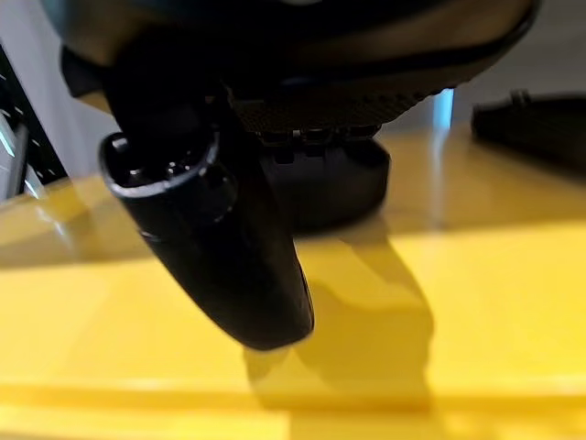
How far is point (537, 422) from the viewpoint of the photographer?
0.310ft

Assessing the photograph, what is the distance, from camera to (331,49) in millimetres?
48

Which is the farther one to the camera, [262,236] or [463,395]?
[463,395]

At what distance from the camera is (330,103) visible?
0.06 metres

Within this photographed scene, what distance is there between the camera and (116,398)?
0.432 ft

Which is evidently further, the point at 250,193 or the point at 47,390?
the point at 47,390

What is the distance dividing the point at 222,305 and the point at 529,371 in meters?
0.12

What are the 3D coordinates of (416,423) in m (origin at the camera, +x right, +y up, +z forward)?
(0.044, -0.070, 0.099)

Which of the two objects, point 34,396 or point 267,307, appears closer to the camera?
point 267,307

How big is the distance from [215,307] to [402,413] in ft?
0.26

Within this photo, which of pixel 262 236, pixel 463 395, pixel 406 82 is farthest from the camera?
pixel 463 395

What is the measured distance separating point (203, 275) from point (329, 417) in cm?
7.6

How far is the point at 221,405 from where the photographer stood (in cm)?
12.0

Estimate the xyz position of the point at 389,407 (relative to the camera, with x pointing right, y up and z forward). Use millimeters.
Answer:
(36, -67, 104)

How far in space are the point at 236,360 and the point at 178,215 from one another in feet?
0.31

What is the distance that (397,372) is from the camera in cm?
11.3

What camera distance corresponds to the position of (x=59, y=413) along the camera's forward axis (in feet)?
0.43

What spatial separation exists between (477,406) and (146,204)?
13.0 cm

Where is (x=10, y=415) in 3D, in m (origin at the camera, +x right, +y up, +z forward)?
(-0.138, -0.091, 0.132)

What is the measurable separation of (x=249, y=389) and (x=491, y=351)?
10.7 centimetres

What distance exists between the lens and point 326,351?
125 millimetres

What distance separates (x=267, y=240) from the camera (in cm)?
7.9

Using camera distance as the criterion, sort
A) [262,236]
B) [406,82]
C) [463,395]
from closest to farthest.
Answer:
[406,82]
[262,236]
[463,395]
